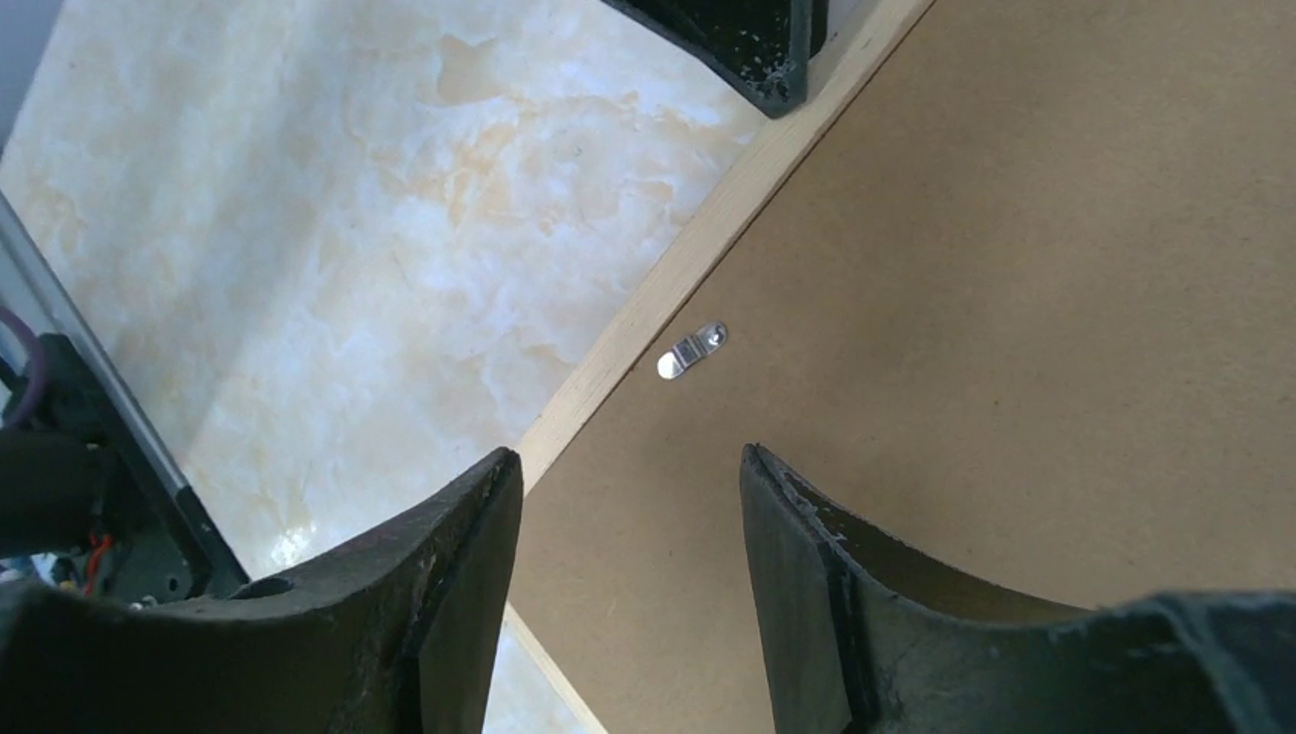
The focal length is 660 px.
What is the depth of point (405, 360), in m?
0.268
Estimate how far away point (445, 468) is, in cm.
25.6
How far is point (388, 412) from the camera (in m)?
0.271
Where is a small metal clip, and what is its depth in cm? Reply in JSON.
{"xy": [708, 337], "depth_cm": 19.3}
